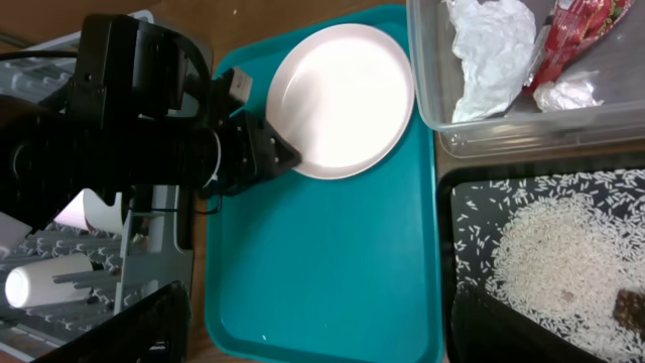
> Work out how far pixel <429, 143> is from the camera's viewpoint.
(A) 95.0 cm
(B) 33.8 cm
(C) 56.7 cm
B
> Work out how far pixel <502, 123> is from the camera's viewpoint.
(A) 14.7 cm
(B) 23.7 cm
B
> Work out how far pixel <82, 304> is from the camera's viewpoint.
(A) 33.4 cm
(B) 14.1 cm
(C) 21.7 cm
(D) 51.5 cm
D
